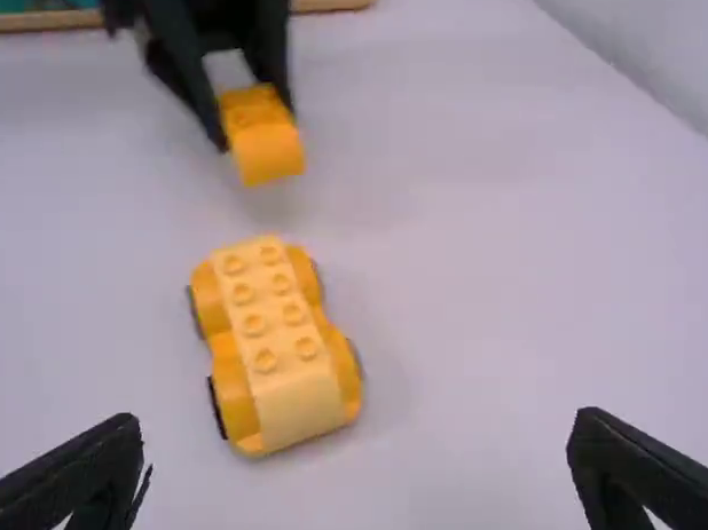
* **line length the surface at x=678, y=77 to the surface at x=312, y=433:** 454 millimetres
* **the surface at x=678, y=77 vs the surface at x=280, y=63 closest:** the surface at x=280, y=63
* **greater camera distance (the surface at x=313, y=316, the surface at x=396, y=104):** the surface at x=396, y=104
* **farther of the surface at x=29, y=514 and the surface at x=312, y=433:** the surface at x=312, y=433
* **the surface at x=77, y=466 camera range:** 73 millimetres
